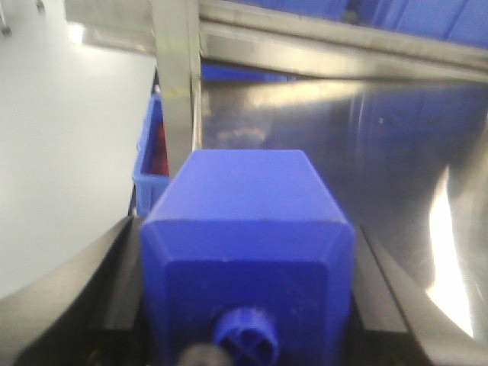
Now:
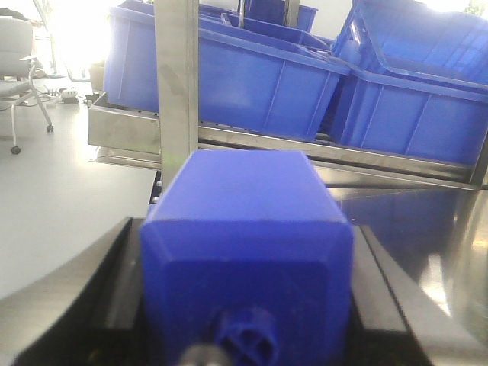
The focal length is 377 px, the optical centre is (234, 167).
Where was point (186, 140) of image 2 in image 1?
[183, 19]
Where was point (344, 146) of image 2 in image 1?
[376, 29]
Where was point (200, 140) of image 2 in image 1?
[201, 17]
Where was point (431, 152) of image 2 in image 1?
[477, 38]
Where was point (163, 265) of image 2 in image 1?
on the gripper
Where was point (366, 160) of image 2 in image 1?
[400, 48]
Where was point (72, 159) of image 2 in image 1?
[67, 42]
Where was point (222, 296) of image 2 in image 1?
moved
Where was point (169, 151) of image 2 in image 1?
[164, 31]
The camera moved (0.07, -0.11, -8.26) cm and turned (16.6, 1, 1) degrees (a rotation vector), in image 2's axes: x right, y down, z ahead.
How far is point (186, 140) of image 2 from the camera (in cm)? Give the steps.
Match in image 1: (183, 19)
Lens distortion: small
With the camera's turn undone = (183, 19) rotated by (-16.6, -1, -1) degrees = (178, 136)
Shift in x = 178 - 186 = -8 px, too small to triangulate
Depth: about 62.1 cm
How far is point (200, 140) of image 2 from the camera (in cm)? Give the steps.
Match in image 1: (201, 17)
Lens distortion: small
With the camera's turn undone = (201, 17) rotated by (-16.6, -1, -1) degrees = (195, 134)
Shift in y = 134 - 140 = -6 px, too small to triangulate
Depth: about 68.0 cm
